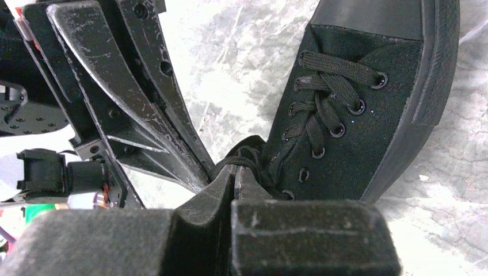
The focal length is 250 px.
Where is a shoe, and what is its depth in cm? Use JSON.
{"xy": [368, 88], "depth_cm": 13.0}
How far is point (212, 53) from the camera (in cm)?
28.5
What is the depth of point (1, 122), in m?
0.214
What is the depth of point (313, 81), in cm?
14.3
